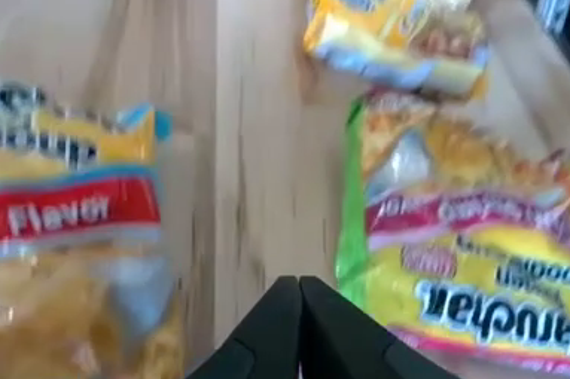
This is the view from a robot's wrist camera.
Input: How far is the yellow Maruchan noodle packet at 396,27 displaced sideways from the gripper fingers? In inches, please.
Output: Roughly 2.4 inches right.
Input: on the wrist cam picture how far up or down is the yellow Maruchan noodle packet at 396,27 from where the fingers aim
In inches, please.
Output: That's 2.5 inches up, gripper frame.
Input: How deep is the yellow Maruchan noodle packet at 396,27 relative to the fingertips, in the gripper's pointing direction? In inches, please.
Output: Around 7.0 inches to go.
